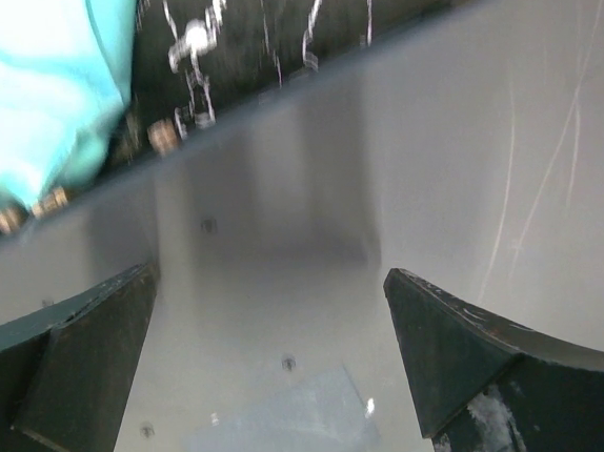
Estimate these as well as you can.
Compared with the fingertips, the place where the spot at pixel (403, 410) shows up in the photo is lower.
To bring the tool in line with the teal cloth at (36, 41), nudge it left.
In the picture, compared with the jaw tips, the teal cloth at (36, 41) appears higher.
